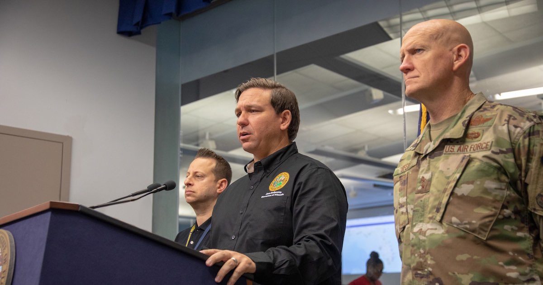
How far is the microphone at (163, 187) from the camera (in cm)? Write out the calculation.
Edge pixels: (149, 190), (176, 186)
True size across the view: about 10.9 cm
Apparent size = sqrt((176 - 149)^2 + (190 - 186)^2) = 27 px
Focal length: about 550 px
Depth = focal length * true size / apparent size = 550 * 10.9 / 27 = 222.0 cm
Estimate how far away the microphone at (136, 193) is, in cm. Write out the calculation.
Edge pixels: (111, 202), (159, 183)
True size across the view: about 19.6 cm
Apparent size = sqrt((159 - 111)^2 + (202 - 183)^2) = 52 px
Depth = focal length * true size / apparent size = 550 * 19.6 / 52 = 207.3 cm
